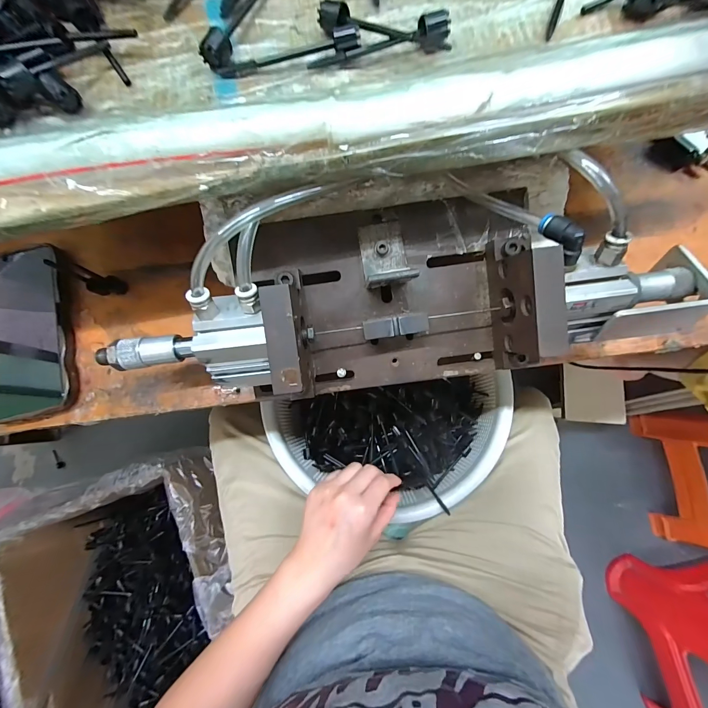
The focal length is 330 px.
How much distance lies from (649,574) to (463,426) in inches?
32.74

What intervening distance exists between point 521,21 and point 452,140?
98 mm

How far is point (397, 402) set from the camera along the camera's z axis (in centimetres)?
46.2

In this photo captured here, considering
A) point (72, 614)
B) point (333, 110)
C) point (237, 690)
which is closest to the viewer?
point (333, 110)

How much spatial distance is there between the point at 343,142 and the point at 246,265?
0.092 meters

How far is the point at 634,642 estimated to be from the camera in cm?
88.5

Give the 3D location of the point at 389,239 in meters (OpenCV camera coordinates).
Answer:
(0.028, -0.092, 0.269)

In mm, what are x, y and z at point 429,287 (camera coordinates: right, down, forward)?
(64, -56, 279)

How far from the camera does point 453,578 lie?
0.371 metres

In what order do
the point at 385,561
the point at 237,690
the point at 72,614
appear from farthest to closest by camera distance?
the point at 72,614
the point at 385,561
the point at 237,690

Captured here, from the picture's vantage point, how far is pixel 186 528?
530 millimetres

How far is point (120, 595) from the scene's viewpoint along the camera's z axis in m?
0.623

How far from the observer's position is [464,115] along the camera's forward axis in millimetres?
185

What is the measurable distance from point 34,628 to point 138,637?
0.159 meters

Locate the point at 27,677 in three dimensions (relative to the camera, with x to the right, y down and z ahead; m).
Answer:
(-0.494, 0.489, 0.504)

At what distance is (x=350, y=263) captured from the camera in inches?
10.93

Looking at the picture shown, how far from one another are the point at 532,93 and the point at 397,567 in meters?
0.431

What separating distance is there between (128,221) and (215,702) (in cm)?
43.4

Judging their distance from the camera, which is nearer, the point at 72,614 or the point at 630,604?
the point at 72,614

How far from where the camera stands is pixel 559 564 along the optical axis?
38.1 cm

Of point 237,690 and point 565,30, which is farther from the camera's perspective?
point 237,690

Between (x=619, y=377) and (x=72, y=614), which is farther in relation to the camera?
(x=619, y=377)

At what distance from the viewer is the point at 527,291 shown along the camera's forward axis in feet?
0.718
